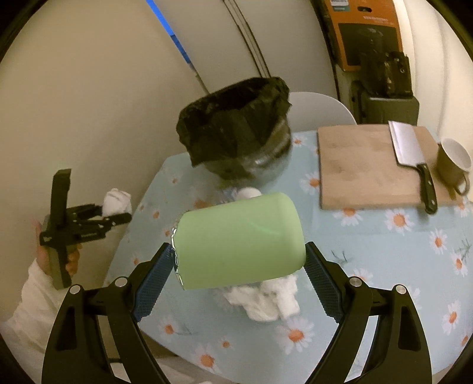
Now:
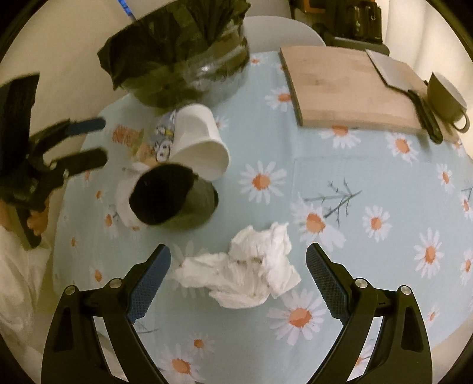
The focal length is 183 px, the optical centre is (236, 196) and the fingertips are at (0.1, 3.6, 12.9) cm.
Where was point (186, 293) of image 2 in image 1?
[227, 309]
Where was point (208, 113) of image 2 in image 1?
[259, 196]
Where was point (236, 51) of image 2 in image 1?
[281, 145]
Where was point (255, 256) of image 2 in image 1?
[273, 291]
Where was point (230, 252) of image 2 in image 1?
[260, 287]
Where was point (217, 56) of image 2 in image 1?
[267, 151]
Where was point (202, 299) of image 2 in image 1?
[237, 314]
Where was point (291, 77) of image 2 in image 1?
[322, 164]
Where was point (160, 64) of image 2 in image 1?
[228, 157]
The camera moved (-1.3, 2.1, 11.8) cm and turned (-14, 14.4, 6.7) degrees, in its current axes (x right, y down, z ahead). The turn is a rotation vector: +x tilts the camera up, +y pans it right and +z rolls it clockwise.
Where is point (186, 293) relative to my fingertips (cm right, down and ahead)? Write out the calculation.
In image 1: (227, 309)
Lens distortion: too large to triangulate
Depth by eye ≈ 18.0 cm
Right of the camera ≈ -5.6 cm
Down from the camera ≈ 10.9 cm
From the fingertips = (right, down, depth) − fingertips = (-5.6, 10.9, 18.0) − (0.1, 3.6, 12.9) = (-5.7, 7.3, 5.1) cm
Between the fingers? no
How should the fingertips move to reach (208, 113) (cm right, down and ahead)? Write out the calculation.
In image 1: (259, 196)
Lens distortion: too large to triangulate
Depth by eye ≈ 20.5 cm
Right of the camera ≈ -3.4 cm
Down from the camera ≈ -10.1 cm
From the fingertips = (right, down, depth) − fingertips = (-3.4, -10.1, 20.5) − (0.1, 3.6, 12.9) = (-3.5, -13.7, 7.6) cm
Between the fingers? no
